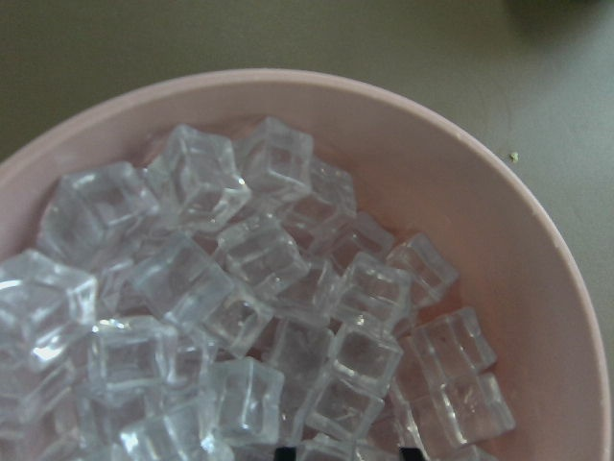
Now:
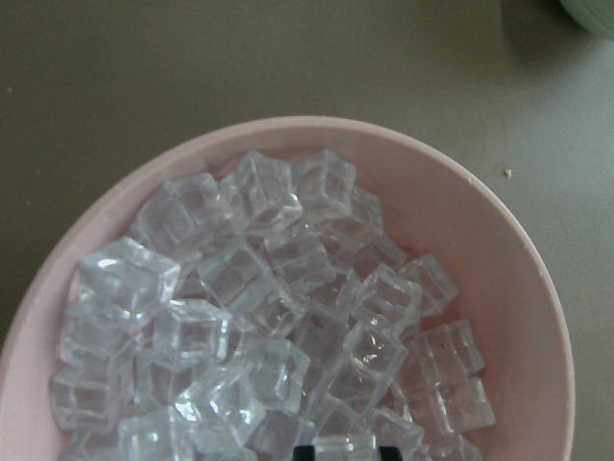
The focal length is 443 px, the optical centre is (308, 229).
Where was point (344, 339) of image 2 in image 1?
[327, 344]
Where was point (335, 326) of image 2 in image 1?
[314, 329]
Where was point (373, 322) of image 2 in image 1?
[359, 321]
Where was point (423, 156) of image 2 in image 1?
[395, 110]
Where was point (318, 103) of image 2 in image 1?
hidden
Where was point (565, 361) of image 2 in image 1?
[595, 349]
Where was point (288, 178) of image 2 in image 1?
[230, 156]
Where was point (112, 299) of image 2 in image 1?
[10, 329]
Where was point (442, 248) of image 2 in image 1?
[433, 225]
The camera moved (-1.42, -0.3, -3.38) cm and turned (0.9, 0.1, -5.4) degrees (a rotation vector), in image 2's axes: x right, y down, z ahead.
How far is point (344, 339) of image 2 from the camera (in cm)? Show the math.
Same point in image 1: (327, 344)
Lens distortion: small
Without the rotation = (327, 344) rotated by (-0.9, -0.1, 5.4) degrees = (315, 353)
Parallax in x = 315 - 344 = -29 px
Pixels from centre = 315 - 308 = 7 px
Depth = (focal length × move right - pixels from centre × move ahead) / parallax = (443 × (-1.42) - 7 × (-3.38)) / (-29) = (-629.06 - (-23.66)) / (-29) = -605.4 / (-29) = 20.9 cm
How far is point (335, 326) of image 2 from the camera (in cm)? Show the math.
Same point in image 1: (314, 329)
Lens distortion: small
Without the rotation = (314, 329) rotated by (-0.9, -0.1, 5.4) degrees = (303, 336)
Parallax in x = 303 - 335 = -32 px
Pixels from centre = 303 - 308 = -5 px
Depth = (focal length × move right - pixels from centre × move ahead) / parallax = (443 × (-1.42) - (-5) × (-3.38)) / (-32) = (-629.06 - 16.9) / (-32) = -645.96 / (-32) = 20.2 cm
